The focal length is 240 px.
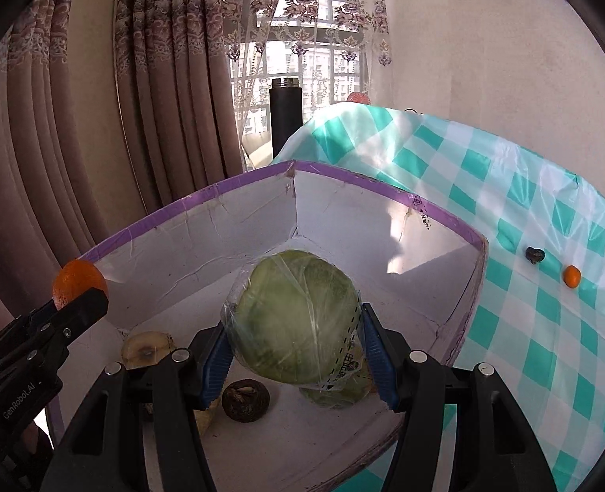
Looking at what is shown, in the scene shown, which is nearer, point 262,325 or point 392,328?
point 262,325

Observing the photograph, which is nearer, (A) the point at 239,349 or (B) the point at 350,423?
(A) the point at 239,349

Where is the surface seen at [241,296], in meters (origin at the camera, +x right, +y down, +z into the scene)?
(-0.027, 0.022, 0.105)

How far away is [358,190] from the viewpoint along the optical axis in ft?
0.838

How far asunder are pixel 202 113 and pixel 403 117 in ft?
1.820

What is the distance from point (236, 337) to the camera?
9.9 centimetres

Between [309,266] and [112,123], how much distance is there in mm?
741

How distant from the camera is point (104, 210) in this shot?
425 millimetres

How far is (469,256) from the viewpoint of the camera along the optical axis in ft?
0.552

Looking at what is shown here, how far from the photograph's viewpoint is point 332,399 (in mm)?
148

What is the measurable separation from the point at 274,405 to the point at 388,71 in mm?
1233

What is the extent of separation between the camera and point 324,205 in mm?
300

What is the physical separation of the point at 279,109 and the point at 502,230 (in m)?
0.480

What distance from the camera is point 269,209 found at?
30.7 cm

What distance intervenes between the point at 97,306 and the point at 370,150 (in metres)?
0.390

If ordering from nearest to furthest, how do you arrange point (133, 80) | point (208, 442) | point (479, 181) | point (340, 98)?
point (208, 442) < point (479, 181) < point (133, 80) < point (340, 98)

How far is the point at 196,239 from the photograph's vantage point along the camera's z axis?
0.263 metres

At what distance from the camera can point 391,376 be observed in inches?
2.75

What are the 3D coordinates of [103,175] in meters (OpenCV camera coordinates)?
(-0.489, -0.175, 0.429)

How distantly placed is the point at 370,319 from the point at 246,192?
0.722 feet

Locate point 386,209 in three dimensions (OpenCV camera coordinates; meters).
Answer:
(0.086, -0.038, 0.237)

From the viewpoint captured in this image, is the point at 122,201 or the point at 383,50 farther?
the point at 383,50

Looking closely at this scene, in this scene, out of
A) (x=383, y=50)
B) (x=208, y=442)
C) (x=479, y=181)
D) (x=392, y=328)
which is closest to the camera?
(x=208, y=442)
